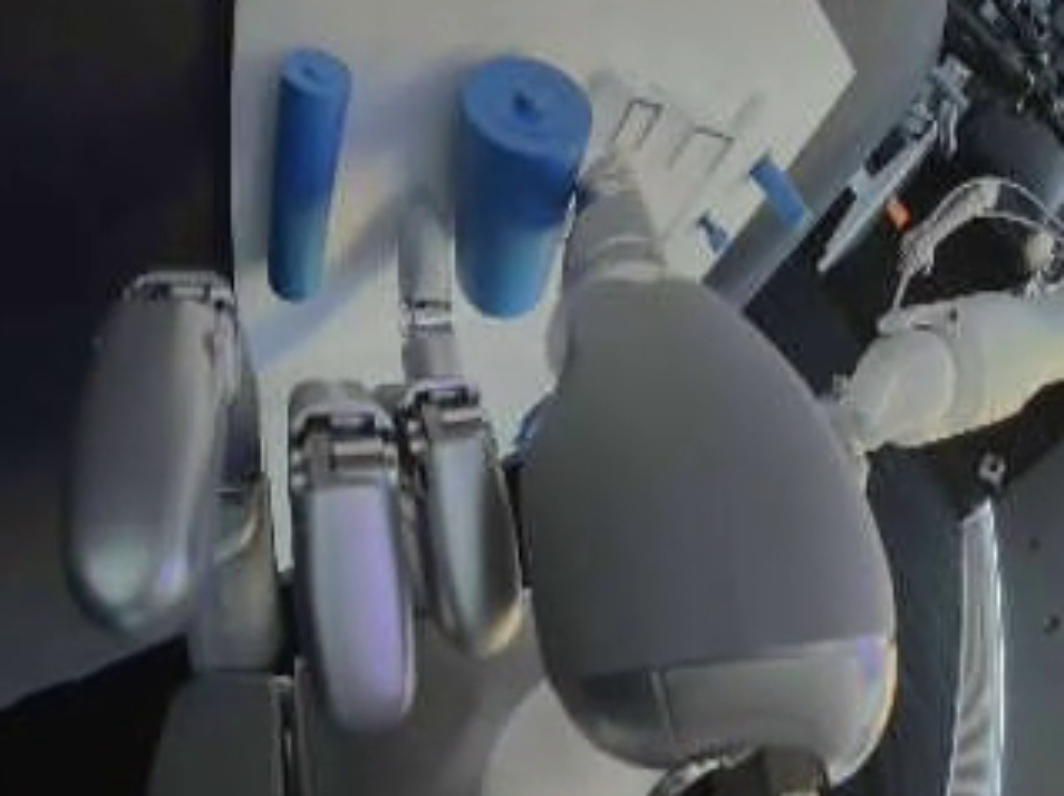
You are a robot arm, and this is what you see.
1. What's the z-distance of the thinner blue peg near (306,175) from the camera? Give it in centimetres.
~8.2 centimetres.
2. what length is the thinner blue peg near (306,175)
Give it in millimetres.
~47 millimetres.
